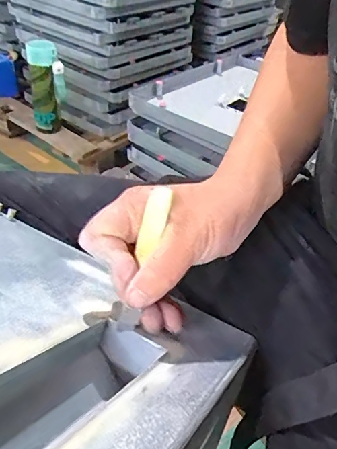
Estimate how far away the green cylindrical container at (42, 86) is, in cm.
123.0
